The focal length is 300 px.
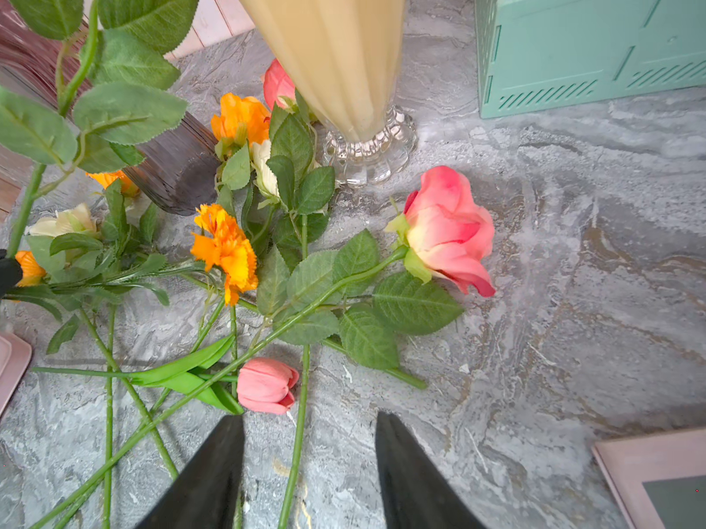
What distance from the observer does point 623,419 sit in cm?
19.0

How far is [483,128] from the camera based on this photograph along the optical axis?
279mm

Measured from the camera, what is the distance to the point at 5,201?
49.8 centimetres

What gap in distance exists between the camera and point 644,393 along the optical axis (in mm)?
192

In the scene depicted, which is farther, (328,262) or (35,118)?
(328,262)

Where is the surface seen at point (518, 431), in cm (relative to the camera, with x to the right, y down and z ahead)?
(9.9, 9.5, 19.8)

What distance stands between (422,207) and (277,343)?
160mm

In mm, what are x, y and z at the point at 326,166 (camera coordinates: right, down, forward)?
(-26, -85, 271)

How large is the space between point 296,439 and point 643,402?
208mm

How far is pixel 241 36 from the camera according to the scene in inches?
18.22

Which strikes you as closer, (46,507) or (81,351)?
(46,507)

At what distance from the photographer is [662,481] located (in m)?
0.167

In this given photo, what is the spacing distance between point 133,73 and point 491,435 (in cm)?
29.3

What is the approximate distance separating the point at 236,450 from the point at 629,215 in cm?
27.3

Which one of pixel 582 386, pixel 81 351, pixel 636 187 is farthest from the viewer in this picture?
pixel 81 351

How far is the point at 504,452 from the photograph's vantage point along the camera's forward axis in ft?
0.640

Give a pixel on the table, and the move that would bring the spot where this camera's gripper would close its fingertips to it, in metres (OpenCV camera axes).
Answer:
[591, 274], offset (0.168, -0.044, 0.124)

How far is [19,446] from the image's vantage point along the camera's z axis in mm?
284
